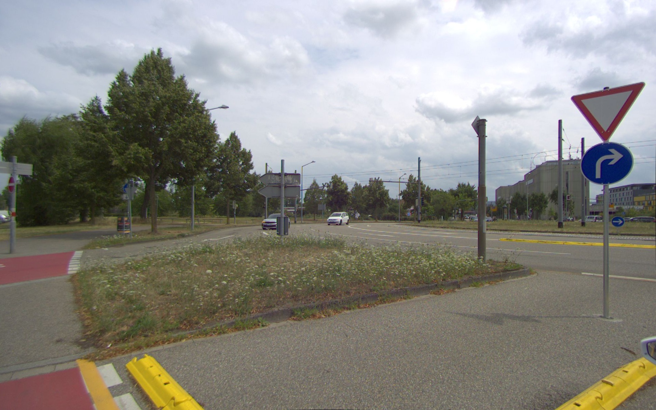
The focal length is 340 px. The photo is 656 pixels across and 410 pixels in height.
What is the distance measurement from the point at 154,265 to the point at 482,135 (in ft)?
29.1

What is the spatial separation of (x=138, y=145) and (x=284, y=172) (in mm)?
13146

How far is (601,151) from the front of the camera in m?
4.89

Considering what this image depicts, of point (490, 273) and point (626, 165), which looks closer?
point (626, 165)

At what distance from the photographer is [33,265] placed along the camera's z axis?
8.86m

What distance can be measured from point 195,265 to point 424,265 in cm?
537

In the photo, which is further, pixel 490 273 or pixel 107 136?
pixel 107 136

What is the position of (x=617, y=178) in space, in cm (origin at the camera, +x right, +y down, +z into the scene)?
(414, -41, 486)

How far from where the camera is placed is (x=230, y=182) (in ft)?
128

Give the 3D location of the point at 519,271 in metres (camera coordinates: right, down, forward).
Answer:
(4.47, 1.45, 7.95)

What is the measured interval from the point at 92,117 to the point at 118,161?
3.54m

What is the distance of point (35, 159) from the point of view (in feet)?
101

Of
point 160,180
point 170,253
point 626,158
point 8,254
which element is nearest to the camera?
point 626,158

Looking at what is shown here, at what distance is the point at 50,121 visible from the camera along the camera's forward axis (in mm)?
31577

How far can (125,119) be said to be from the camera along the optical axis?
19965mm

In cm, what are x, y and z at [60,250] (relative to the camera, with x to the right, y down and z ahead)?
(-1009, 156, 1258)

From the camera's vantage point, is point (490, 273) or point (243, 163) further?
point (243, 163)

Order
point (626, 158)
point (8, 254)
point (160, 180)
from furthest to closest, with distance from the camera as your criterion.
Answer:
point (160, 180), point (8, 254), point (626, 158)

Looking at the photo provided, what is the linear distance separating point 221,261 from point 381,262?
3.98 metres

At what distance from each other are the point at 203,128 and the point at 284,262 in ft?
54.8

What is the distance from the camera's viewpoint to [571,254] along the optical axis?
1118 cm

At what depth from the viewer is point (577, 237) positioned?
17.3 metres

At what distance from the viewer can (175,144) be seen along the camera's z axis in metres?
20.8
